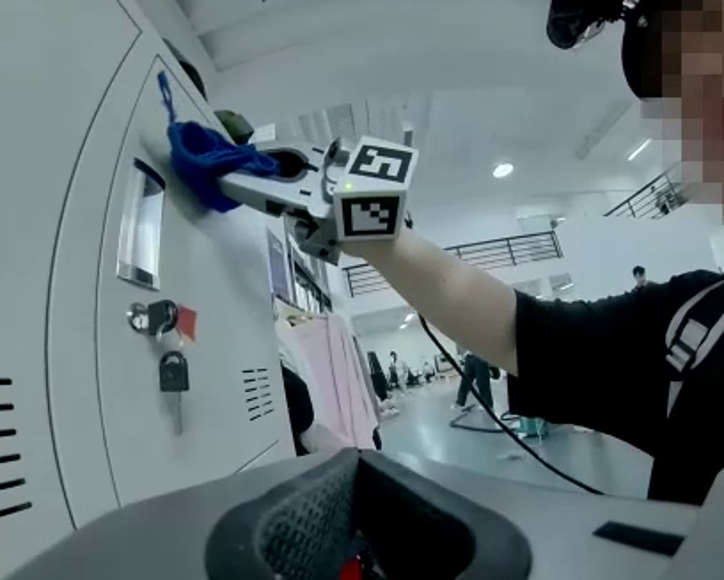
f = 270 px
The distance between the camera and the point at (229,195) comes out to 0.25 metres.
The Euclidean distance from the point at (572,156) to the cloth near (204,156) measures 7.13 metres.
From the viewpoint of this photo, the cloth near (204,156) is 0.22 metres away.
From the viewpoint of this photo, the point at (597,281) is 5.01 metres away.
